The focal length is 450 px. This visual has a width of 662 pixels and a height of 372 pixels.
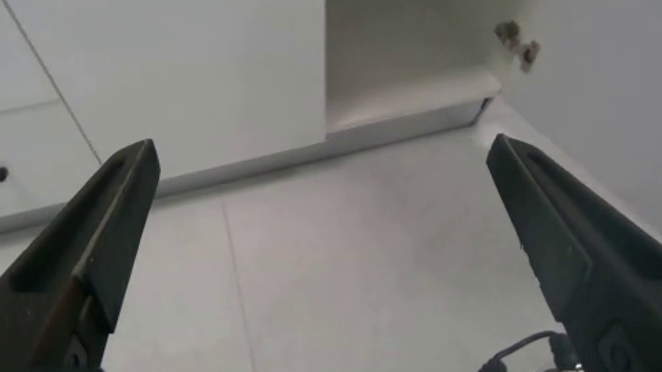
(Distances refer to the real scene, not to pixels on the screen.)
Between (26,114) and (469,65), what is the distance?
79.9cm

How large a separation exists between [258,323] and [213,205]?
254 mm

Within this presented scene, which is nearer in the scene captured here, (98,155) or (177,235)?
(98,155)

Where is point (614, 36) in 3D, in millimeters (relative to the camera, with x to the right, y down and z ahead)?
(392, -208, 651)

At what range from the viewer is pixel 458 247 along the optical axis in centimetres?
83.3

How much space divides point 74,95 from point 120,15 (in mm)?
139

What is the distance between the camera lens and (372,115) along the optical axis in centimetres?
85.0

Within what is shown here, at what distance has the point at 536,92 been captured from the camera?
813mm

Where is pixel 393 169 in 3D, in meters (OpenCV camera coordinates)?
(0.123, -0.034, 0.935)

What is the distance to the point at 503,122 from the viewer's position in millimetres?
995

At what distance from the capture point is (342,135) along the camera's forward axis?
90.5cm

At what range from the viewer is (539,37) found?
0.769 meters

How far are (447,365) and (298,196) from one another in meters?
0.391

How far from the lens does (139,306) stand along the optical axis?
738 mm

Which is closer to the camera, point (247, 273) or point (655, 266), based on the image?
point (655, 266)

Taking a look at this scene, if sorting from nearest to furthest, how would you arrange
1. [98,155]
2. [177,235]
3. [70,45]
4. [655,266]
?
1. [655,266]
2. [70,45]
3. [98,155]
4. [177,235]

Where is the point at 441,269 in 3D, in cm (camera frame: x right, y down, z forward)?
(18.8, 14.4, 80.5)

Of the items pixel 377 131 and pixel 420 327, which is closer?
pixel 420 327

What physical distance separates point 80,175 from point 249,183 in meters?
0.317

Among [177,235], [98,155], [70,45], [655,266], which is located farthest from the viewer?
[177,235]

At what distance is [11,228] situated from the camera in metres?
0.805

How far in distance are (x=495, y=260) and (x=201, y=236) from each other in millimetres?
529

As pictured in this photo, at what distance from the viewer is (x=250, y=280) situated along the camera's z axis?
0.778 metres
